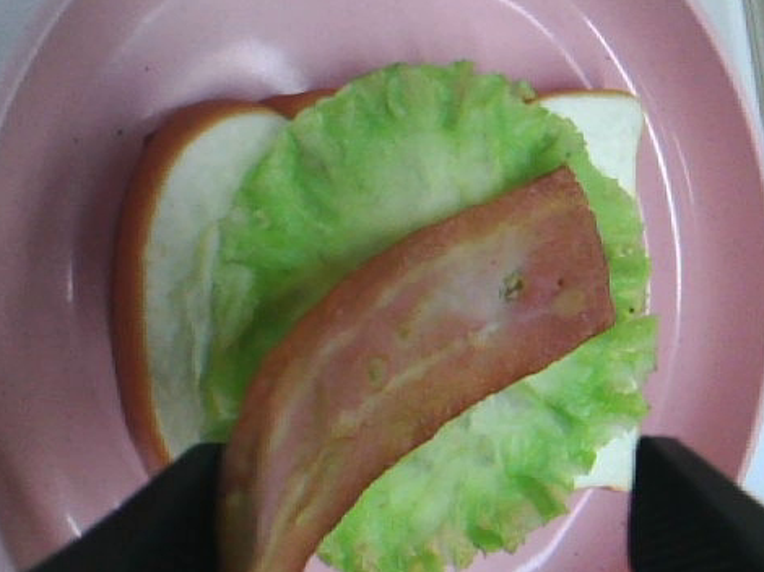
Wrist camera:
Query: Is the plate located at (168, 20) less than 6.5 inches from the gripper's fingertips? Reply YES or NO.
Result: YES.
